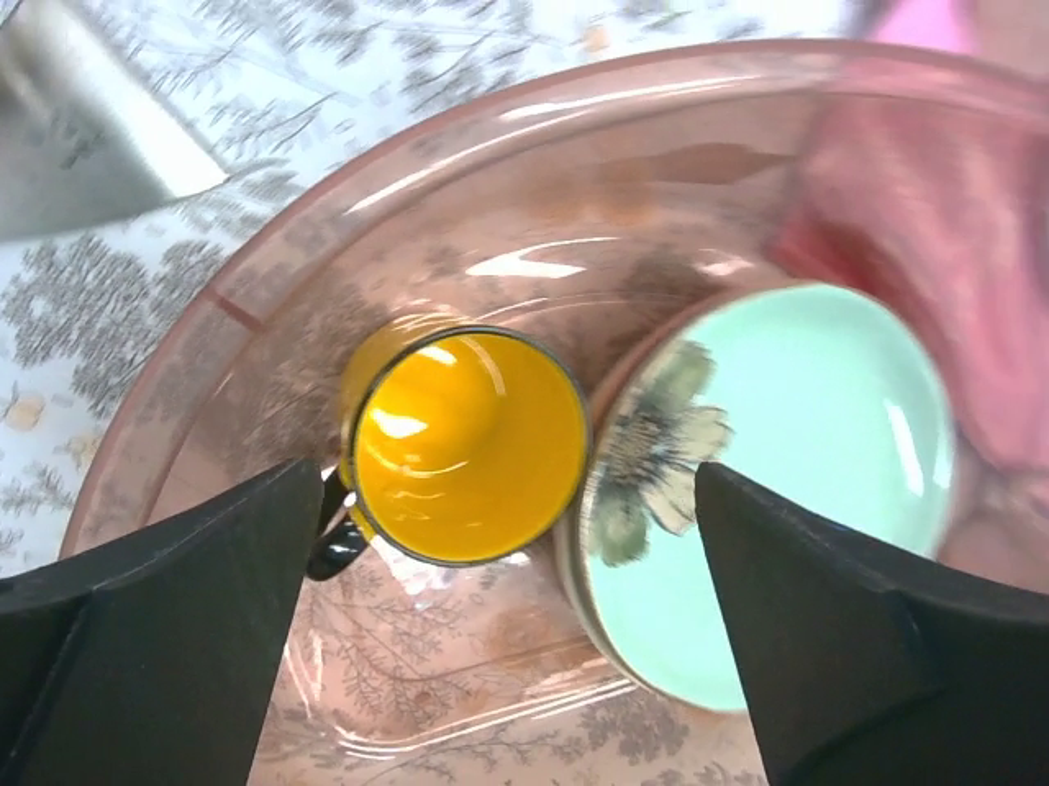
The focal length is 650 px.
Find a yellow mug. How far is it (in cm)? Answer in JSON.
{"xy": [464, 418], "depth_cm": 29.8}
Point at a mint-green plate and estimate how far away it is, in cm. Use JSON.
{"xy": [799, 385], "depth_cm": 28.9}
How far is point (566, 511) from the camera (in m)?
0.27
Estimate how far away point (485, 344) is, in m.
0.24
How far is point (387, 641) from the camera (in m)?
0.33
